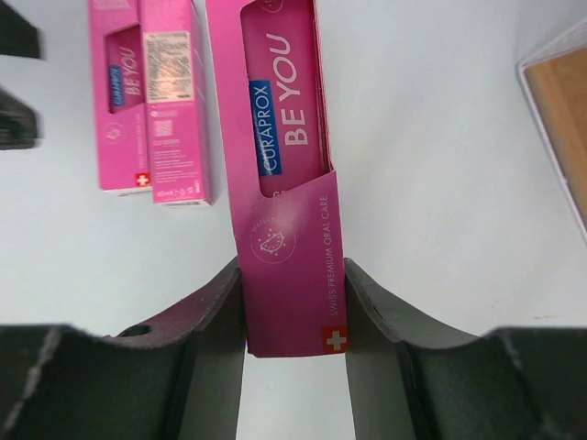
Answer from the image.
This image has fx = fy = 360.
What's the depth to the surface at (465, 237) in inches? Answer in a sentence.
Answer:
From the look of it, the surface at (465, 237) is 11.9 inches from the camera.
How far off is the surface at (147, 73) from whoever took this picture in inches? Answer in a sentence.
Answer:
Measured from the camera, the surface at (147, 73) is 10.2 inches away.
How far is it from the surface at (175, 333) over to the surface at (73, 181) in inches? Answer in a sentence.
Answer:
distance from the surface at (175, 333) to the surface at (73, 181) is roughly 10.5 inches
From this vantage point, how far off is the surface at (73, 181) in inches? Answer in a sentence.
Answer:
The surface at (73, 181) has a depth from the camera of 11.1 inches.
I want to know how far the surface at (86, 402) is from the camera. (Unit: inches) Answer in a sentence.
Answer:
From the viewpoint of this photo, the surface at (86, 402) is 1.6 inches away.
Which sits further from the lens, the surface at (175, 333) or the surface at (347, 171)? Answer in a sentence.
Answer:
Between the surface at (347, 171) and the surface at (175, 333), the more distant from the lens is the surface at (347, 171).
